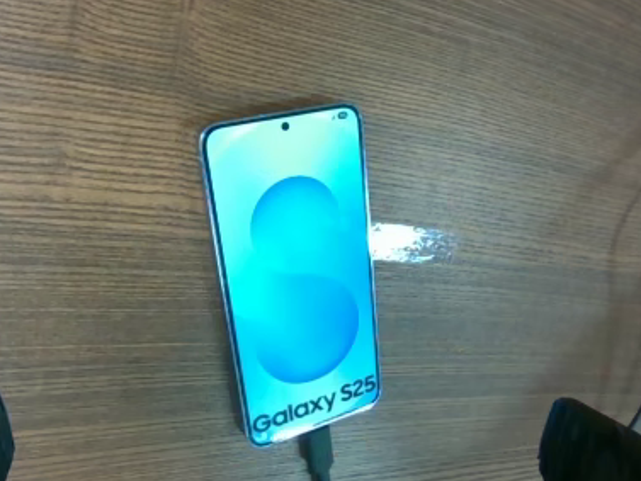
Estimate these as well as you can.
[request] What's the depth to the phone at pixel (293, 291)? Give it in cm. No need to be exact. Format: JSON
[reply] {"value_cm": 24}
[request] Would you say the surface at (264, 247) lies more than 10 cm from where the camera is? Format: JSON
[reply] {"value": true}
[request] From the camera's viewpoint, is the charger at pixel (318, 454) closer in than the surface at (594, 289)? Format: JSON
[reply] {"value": true}
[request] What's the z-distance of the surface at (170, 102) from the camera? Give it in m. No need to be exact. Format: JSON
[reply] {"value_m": 0.20}
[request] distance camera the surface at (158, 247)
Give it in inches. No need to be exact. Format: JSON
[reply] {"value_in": 8}
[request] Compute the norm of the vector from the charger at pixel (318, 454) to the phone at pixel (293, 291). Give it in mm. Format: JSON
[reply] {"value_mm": 90}
